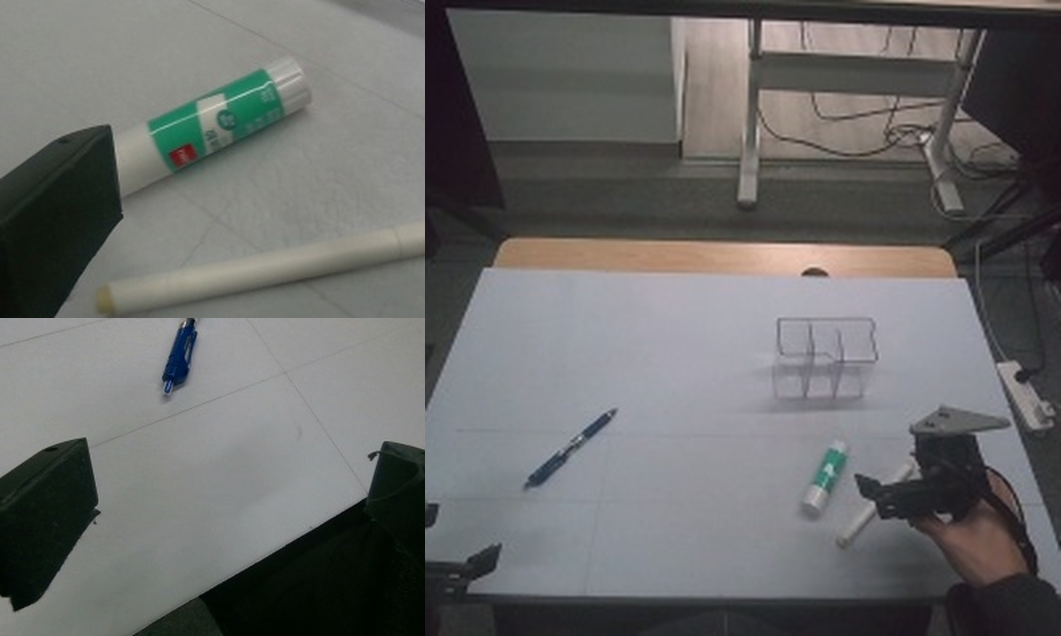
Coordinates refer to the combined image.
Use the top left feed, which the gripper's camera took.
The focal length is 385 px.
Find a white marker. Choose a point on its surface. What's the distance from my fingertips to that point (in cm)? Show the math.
Where the fingertips would meet: at (301, 136), depth ≈ 11.2 cm
White marker: at (277, 265), depth ≈ 15.0 cm
Forward = object depth - fingertip depth = 15.0 - 11.2 = 3.8 cm
Right of the fingertips ≈ -0.6 cm
Down from the fingertips ≈ 5.3 cm
Total distance = sqrt(forward^2 + right^2 + down^2) = sqrt(3.8^2 + (-0.6)^2 + 5.3^2) = 6.5 cm
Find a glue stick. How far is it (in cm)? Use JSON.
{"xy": [207, 129], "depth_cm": 16.4}
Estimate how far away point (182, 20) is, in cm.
22.2
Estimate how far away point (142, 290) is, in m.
0.148
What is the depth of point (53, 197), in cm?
6.6
